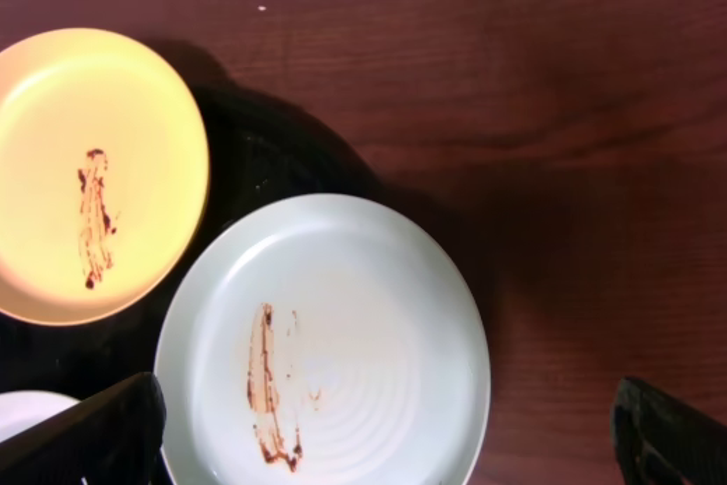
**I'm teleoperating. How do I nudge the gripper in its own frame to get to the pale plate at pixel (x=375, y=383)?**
Left 0.004 m, down 0.095 m, forward 0.119 m

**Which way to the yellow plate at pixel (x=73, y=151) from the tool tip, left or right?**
Left

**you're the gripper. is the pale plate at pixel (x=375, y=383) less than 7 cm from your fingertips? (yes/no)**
No

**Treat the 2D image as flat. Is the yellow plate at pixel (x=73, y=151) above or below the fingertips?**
Above

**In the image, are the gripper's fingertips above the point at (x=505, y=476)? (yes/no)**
Yes

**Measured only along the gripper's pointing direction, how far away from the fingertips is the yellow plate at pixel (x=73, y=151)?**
About 0.230 m

